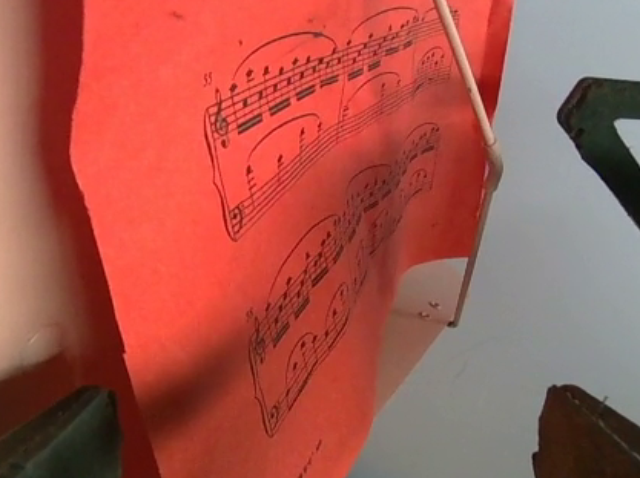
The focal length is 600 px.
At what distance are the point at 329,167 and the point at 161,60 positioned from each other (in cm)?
7.0

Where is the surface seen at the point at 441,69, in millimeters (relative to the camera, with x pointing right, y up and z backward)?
(46, 64, -223)

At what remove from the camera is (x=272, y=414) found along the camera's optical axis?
131mm

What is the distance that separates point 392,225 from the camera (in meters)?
0.217

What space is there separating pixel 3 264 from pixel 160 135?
29mm

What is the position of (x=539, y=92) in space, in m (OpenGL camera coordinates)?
(0.200, 0.134, -0.539)

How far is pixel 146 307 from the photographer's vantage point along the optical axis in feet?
0.305

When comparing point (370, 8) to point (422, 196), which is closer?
point (370, 8)

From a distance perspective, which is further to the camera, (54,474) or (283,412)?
(283,412)

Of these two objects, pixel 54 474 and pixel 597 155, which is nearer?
pixel 54 474

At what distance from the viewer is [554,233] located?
593 millimetres

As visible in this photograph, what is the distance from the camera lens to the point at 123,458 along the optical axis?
0.356 feet

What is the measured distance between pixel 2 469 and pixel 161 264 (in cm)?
3.7

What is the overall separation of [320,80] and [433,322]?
151 millimetres

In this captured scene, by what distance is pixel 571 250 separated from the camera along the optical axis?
592 millimetres

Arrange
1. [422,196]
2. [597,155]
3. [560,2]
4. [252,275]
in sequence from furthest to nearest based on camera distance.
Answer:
[560,2], [422,196], [597,155], [252,275]

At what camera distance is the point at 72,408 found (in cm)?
8.3

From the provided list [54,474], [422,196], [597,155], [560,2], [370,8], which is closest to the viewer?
[54,474]

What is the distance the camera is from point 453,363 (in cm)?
68.6

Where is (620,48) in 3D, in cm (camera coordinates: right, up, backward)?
(25.8, 16.3, -50.2)

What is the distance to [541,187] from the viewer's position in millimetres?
583
